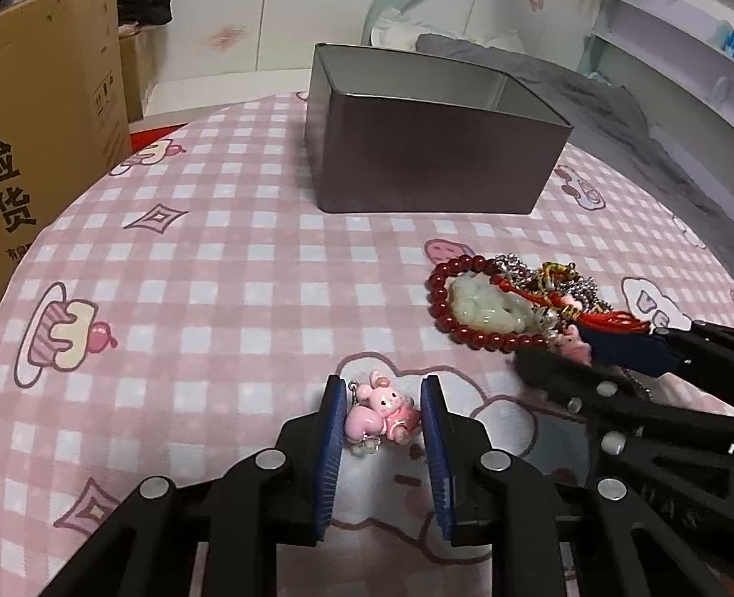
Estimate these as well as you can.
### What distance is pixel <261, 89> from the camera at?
Roughly 1.039 meters from the viewpoint.

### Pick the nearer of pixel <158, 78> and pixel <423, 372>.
Pixel <423, 372> sits closer.

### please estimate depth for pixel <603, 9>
I'd say 1.209 meters.

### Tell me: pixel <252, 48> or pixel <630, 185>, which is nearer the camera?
Pixel <630, 185>, by the look of it.

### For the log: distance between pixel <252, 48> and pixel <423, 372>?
Close to 1.350 meters.

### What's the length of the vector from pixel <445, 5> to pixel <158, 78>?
About 1.073 meters, straight-line.

